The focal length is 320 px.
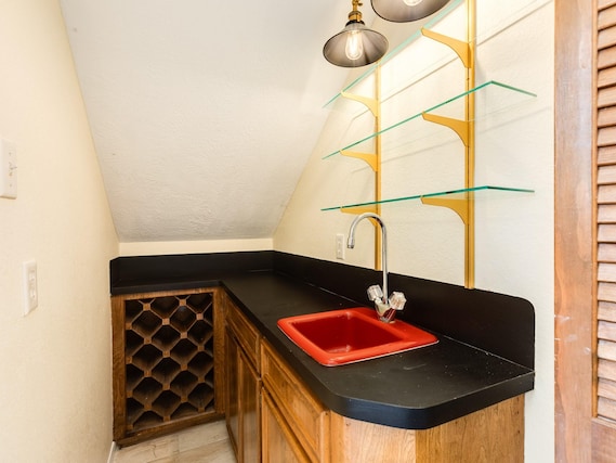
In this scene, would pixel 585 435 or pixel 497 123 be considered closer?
pixel 585 435

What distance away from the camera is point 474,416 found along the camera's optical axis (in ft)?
2.45

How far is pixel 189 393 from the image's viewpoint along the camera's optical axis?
2.10m

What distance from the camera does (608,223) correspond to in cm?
63

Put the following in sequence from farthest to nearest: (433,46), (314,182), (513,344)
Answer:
(314,182) → (433,46) → (513,344)

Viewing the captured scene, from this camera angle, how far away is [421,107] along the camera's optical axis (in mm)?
1163

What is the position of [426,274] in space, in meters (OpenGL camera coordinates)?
(0.42, -0.16, -1.14)

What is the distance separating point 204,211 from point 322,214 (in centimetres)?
86

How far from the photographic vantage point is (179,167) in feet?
6.07

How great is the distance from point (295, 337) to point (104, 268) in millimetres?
1280

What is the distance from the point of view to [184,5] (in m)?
1.24

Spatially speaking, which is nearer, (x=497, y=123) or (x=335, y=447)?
(x=335, y=447)

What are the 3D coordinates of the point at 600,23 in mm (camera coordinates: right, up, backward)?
(583, 415, -628)

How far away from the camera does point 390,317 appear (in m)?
1.17

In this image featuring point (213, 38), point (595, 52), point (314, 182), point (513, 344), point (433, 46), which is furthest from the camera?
point (314, 182)

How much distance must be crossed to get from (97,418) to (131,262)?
1.00 meters

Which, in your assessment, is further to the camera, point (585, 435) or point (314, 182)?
point (314, 182)

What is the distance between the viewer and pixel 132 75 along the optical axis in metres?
1.42

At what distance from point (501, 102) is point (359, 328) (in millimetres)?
911

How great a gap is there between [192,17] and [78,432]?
1.64m

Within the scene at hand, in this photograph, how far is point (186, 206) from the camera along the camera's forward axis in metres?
2.10

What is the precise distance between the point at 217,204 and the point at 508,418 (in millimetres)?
1877

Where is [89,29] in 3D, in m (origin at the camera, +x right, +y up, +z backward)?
(-0.85, 0.78, -1.25)
